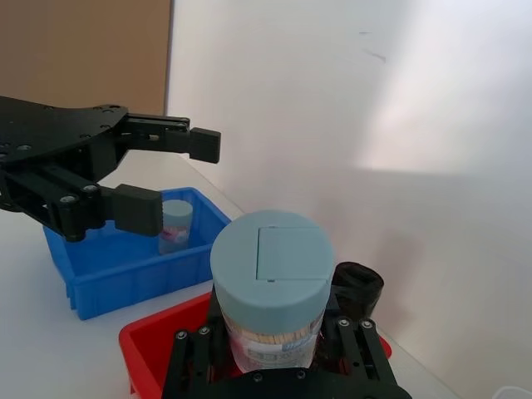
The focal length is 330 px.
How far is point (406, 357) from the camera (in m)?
0.449
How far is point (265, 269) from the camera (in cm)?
11.9
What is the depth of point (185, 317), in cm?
35.8
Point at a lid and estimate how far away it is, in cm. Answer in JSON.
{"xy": [272, 258], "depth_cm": 12.4}
